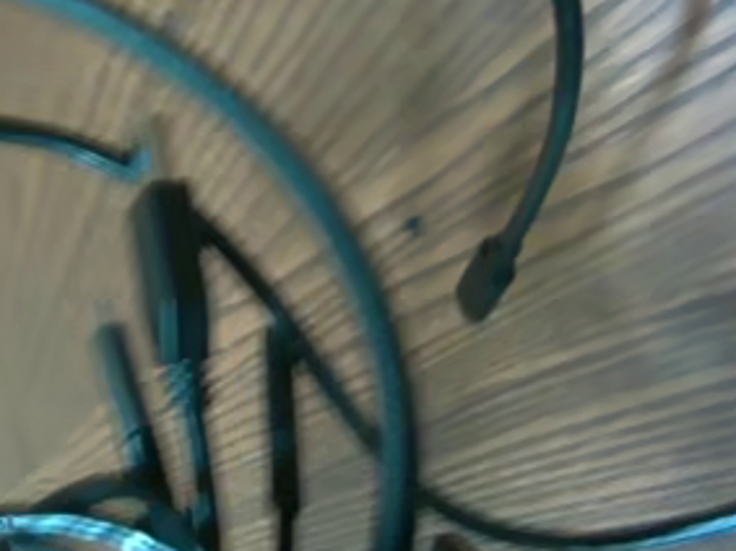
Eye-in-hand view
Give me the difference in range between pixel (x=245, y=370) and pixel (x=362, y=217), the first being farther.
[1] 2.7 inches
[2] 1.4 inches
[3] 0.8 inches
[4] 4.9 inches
1
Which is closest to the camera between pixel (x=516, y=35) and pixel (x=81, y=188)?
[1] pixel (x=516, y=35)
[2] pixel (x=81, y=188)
1
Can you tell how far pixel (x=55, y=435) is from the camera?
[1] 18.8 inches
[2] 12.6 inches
1
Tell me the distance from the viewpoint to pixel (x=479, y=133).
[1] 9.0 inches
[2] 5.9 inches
1
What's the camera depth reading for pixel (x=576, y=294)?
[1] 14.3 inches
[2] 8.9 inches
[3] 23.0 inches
2
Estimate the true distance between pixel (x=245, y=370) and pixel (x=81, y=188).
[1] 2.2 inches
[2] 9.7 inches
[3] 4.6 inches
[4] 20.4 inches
3
